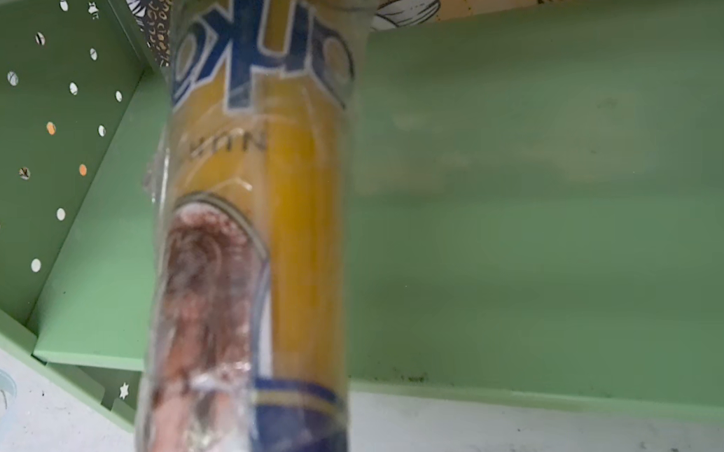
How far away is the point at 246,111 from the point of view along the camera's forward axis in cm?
7.4

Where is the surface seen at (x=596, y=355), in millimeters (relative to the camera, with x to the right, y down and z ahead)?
(68, 37, 169)

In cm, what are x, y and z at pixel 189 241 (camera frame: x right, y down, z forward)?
(-2.7, 0.2, 6.8)

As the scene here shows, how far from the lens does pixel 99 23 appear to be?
246mm

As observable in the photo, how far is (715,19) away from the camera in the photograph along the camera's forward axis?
9.82 inches

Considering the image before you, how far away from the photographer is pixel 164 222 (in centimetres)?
7.3

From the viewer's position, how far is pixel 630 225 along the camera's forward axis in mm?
194

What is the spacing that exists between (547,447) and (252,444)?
9.71 inches

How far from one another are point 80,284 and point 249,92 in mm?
174

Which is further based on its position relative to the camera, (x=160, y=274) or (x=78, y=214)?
(x=78, y=214)

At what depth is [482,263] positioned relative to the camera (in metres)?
0.190

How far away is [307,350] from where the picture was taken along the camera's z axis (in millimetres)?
68

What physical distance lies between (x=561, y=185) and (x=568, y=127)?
3.0 cm

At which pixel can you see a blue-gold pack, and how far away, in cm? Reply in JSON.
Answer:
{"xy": [258, 206], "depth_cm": 7.0}

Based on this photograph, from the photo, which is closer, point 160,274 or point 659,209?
point 160,274

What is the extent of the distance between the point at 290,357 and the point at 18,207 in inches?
7.49

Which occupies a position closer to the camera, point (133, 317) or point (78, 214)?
point (133, 317)

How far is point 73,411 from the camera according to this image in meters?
0.295
